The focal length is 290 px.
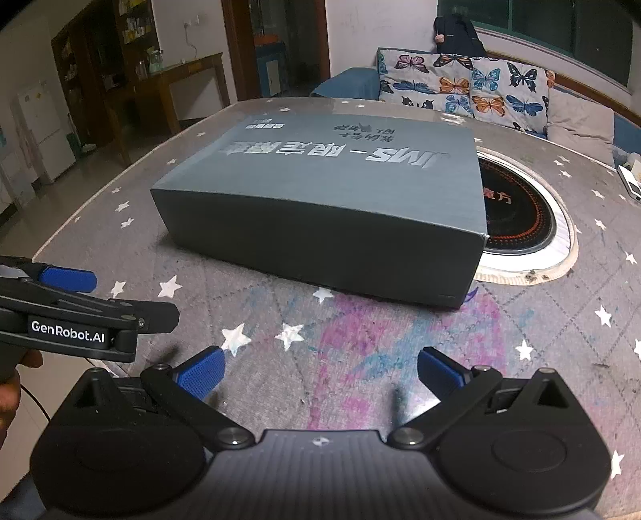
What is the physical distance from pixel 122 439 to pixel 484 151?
20.37 inches

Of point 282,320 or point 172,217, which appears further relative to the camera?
point 172,217

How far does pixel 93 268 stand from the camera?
27.0 centimetres

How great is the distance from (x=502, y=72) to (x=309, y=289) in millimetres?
1931

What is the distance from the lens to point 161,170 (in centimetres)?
42.3

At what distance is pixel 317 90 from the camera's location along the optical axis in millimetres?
1240

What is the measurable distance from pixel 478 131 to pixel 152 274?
1.849ft

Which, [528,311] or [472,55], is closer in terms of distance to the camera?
[528,311]

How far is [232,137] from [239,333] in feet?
0.71

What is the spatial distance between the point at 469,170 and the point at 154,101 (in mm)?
3304

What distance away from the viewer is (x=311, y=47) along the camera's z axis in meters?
3.08

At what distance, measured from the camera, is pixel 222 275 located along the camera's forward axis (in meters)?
0.24

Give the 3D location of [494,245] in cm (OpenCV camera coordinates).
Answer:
(16.8, -2.8, 24.9)

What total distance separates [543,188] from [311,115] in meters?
0.33

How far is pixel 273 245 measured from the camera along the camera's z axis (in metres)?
0.22

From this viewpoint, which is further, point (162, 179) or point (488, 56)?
point (488, 56)

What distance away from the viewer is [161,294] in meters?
0.24

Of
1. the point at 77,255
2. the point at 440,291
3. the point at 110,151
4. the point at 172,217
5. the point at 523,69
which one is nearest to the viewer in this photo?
the point at 440,291

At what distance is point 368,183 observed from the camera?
0.637 feet

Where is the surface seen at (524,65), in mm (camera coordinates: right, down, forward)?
(1252, -1281, 1135)

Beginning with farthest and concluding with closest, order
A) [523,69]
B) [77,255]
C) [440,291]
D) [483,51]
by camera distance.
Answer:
[483,51] > [523,69] > [77,255] > [440,291]

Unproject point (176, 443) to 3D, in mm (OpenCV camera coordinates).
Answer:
(-29, 34, 48)

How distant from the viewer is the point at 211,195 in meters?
0.21
